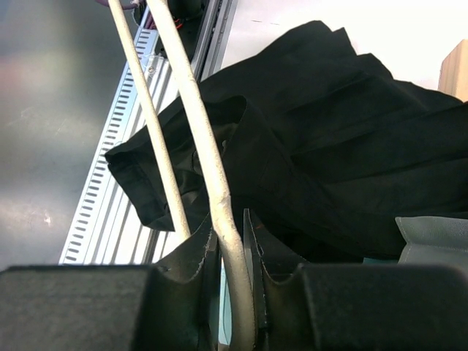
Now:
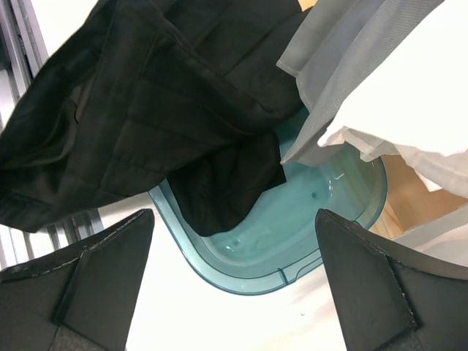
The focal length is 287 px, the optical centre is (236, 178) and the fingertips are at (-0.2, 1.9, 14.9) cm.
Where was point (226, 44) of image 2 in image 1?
[366, 153]
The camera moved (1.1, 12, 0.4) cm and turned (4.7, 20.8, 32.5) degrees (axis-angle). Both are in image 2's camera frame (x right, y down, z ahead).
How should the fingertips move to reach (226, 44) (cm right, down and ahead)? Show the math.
In image 1: (366, 153)
Lens distortion: small
With the camera's turn undone = (366, 153) rotated by (-4.7, -20.8, -32.5) degrees = (234, 144)
Shift in y = 144 - 44 = 100 px
Pixels from centre = 144 - 178 = -34 px
Depth = (focal length * move down - pixels from centre * move ahead) / shift = (287 * 12 - (-34) * 0.4) / 100 = (3444 - (-13.6)) / 100 = 3457.6 / 100 = 34.6 cm
Right of the camera ~ -1.3 cm
Down from the camera ~ -16.3 cm
From the fingertips = (right, down, depth) - fingertips = (-1.3, -16.3, 34.6) - (-0.2, 1.9, 14.9) = (-1.1, -18.2, 19.7) cm
Between the fingers? no
